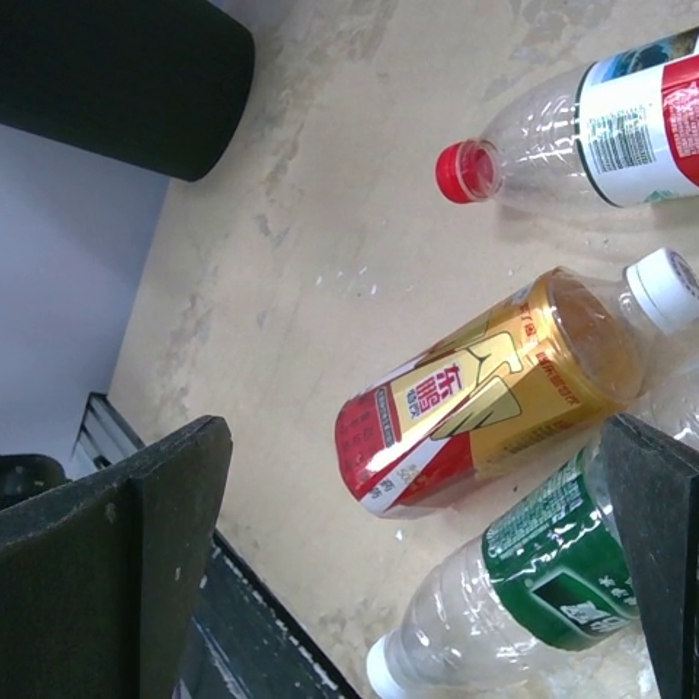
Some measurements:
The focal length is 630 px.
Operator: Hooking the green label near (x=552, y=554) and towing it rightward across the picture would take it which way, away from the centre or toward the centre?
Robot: away from the centre
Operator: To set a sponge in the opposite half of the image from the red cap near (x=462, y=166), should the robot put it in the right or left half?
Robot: left
